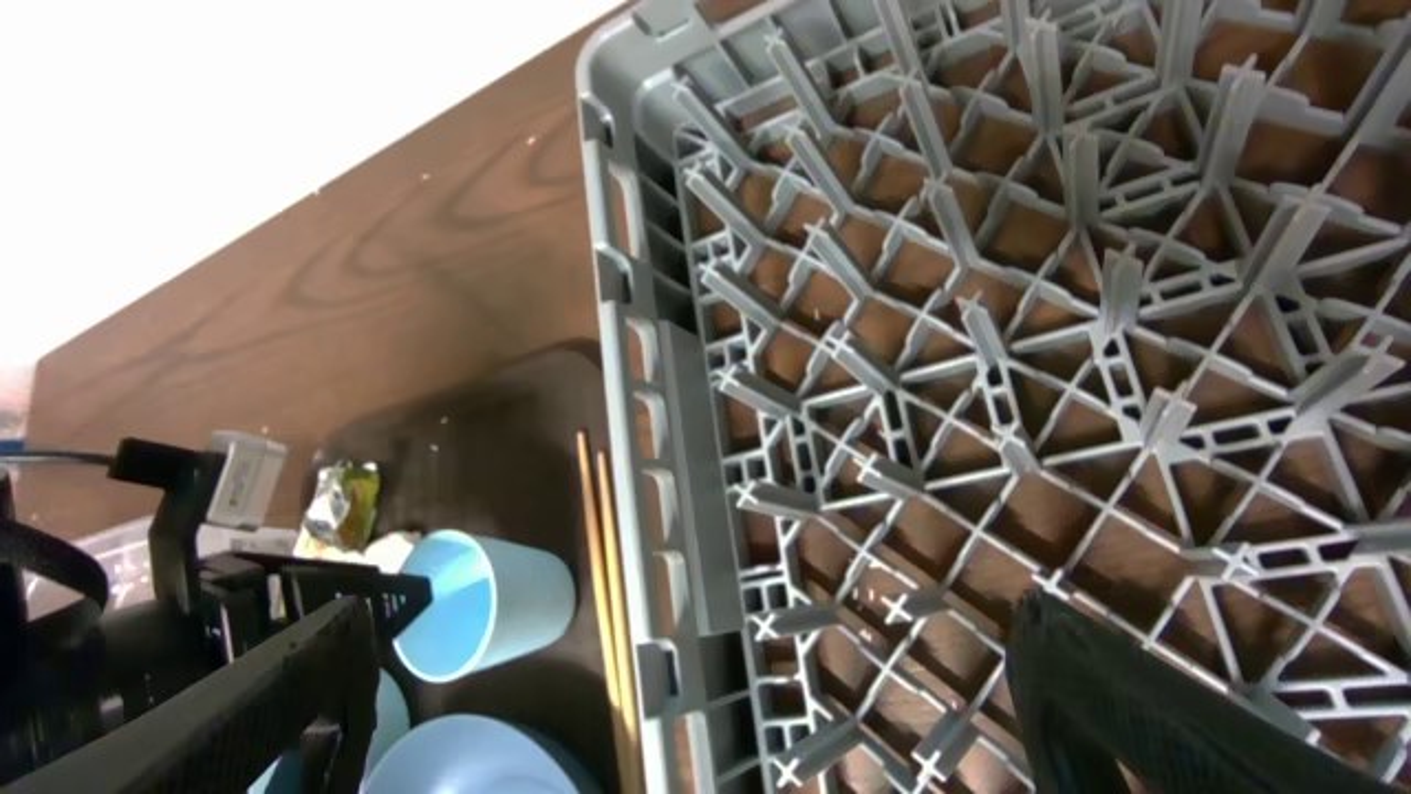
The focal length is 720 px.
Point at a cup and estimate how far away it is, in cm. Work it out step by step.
Pixel: (497, 616)
Edges: (478, 670), (494, 539)
Apparent size = √((494 - 478)² + (670 - 539)²) = 132 px
Physical size ≈ 6.6 cm
Distance from the camera = focal length × physical size / apparent size = 720 × 6.6 / 132 = 36.0 cm
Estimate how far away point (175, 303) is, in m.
0.764
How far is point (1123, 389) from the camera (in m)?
0.311
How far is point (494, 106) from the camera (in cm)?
57.7
